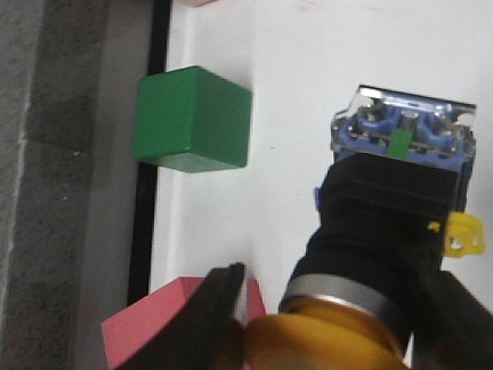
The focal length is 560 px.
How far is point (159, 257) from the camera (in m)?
0.359
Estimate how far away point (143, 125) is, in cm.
31.7
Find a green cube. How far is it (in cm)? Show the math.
Position in the image: (192, 115)
Edges: (137, 115), (249, 123)
Size in the image = √((249 - 137)² + (123 - 115)²) = 112 px
Physical size ≈ 6.3 cm
Depth = focal length × physical size / size in the image = 560 × 6.3 / 112 = 31.5 cm
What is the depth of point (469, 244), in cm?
13.2
